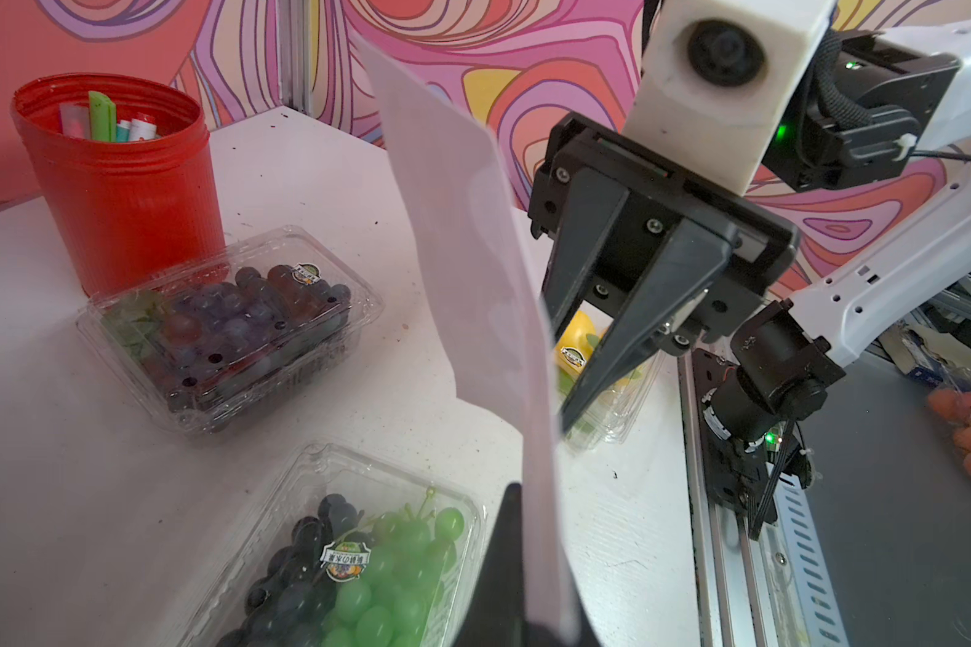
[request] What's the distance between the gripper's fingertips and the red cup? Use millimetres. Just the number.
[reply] 370
